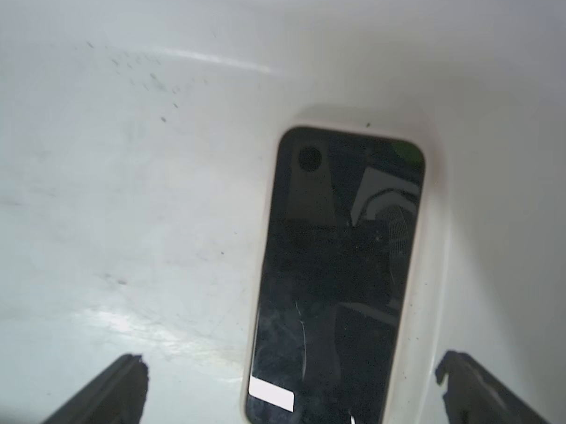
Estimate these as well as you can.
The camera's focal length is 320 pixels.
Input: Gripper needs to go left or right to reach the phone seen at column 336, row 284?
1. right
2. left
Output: 1
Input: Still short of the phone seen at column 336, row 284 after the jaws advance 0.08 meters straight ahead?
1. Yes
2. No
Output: 2
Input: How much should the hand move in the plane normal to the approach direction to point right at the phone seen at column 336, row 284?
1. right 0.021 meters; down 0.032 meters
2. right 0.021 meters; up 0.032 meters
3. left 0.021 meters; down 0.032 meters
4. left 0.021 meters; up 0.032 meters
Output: 1
